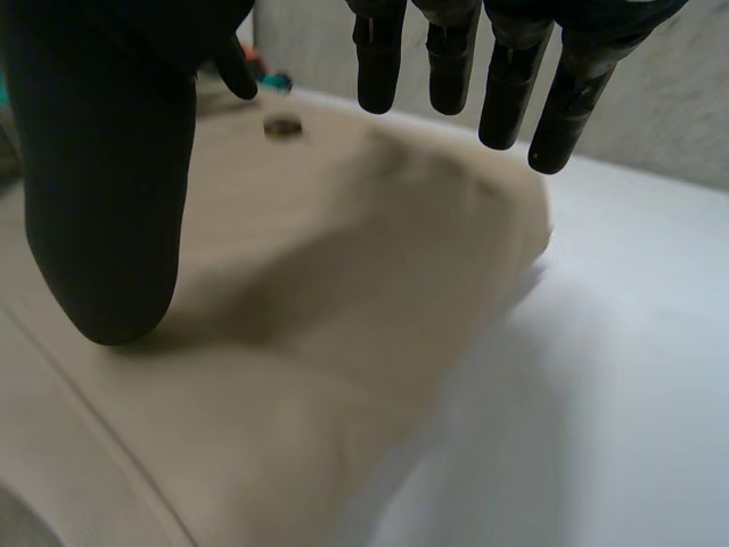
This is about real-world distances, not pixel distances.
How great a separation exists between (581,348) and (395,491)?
0.117m

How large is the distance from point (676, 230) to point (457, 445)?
0.305 metres

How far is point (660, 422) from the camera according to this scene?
16.7 centimetres

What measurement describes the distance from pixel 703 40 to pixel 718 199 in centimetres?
16.2

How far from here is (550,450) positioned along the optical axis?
151mm

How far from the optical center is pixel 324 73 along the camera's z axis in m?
0.776

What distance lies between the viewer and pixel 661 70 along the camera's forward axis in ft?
1.573

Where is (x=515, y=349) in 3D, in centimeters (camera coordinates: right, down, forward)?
(6.8, 3.5, 19.7)

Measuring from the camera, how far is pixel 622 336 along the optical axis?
8.38 inches

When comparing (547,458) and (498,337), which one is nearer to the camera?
(547,458)

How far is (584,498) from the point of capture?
136 millimetres

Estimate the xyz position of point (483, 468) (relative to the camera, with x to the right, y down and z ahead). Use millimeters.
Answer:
(39, 63, 142)

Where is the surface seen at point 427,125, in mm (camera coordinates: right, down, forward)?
(95, -204, 636)

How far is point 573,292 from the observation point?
0.806ft

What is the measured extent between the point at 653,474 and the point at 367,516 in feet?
0.317

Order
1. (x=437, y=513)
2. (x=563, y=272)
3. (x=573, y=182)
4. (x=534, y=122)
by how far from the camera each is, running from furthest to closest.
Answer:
1. (x=534, y=122)
2. (x=573, y=182)
3. (x=563, y=272)
4. (x=437, y=513)

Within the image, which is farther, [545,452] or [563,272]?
[563,272]

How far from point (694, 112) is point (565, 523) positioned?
51.5cm

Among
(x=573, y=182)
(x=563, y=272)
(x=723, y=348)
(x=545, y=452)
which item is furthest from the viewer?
(x=573, y=182)

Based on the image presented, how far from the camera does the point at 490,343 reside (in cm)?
19.9

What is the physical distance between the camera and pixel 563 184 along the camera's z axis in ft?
1.402

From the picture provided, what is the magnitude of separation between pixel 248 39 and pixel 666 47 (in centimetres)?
67.1

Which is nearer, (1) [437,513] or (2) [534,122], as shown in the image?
(1) [437,513]
